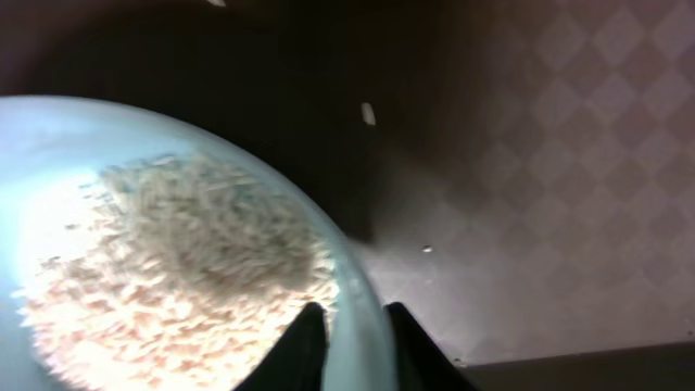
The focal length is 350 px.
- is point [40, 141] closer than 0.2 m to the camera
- yes
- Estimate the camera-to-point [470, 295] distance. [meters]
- Estimated at 0.125 m.
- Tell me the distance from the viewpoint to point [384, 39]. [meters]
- Maybe 0.100 m.
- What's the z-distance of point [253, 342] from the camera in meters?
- It's about 0.107 m away.
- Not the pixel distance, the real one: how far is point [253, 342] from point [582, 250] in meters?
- I get 0.115 m.
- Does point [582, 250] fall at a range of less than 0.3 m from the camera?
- yes
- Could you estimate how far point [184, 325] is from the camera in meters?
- Estimated at 0.105 m.
